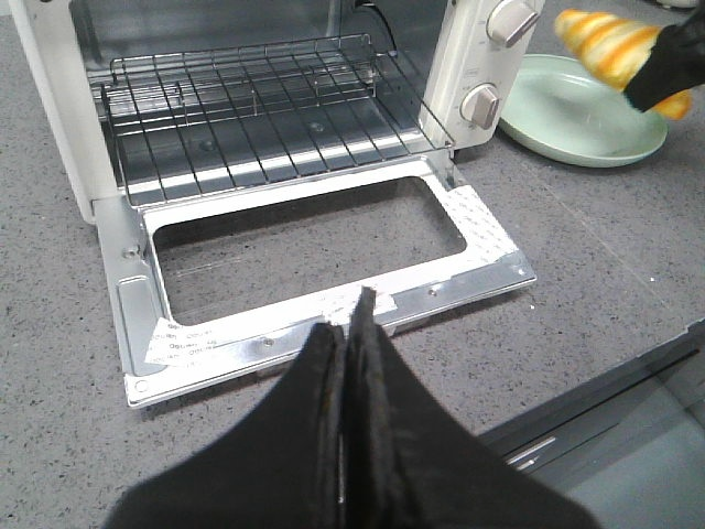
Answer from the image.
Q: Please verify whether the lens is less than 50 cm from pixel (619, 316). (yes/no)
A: Yes.
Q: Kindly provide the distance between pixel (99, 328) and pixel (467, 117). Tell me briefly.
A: approx 33.4 cm
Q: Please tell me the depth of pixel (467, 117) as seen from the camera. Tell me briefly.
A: 47.1 cm, roughly.
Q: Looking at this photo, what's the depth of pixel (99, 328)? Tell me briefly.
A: I'd estimate 36.6 cm.
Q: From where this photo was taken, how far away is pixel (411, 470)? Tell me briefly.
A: Estimated at 6.5 cm.
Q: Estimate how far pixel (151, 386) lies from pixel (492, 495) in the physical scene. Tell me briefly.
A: Best guess: 28.4 cm.
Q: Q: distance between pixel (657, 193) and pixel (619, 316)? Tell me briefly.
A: Close to 17.8 cm.
